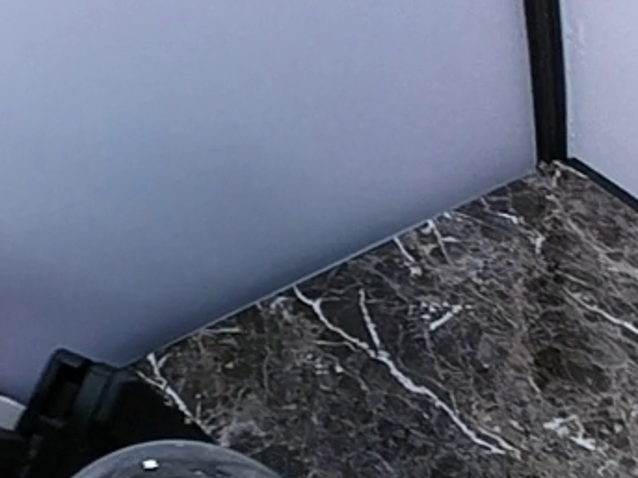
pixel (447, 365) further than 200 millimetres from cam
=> yes
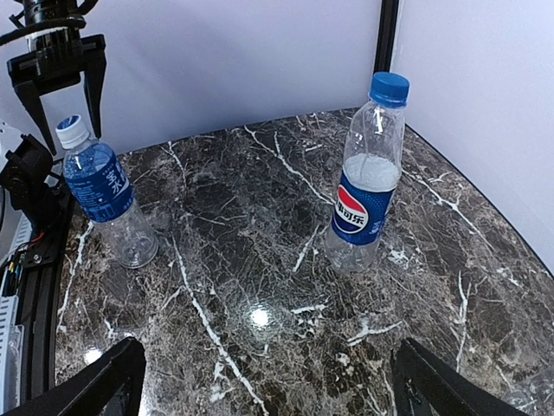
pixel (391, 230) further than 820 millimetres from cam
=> no
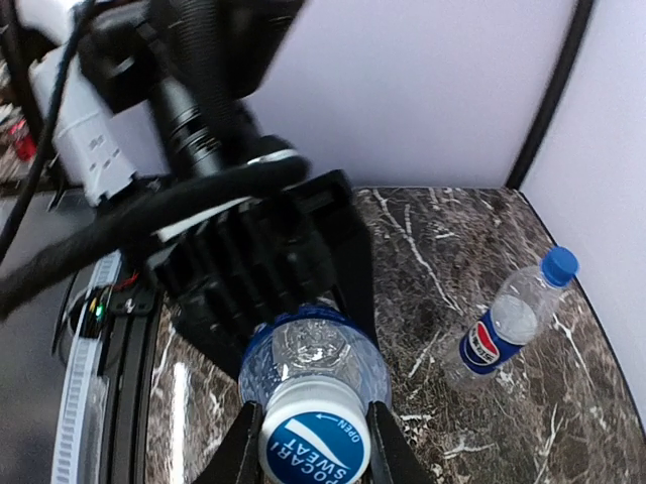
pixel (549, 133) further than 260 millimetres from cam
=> yes
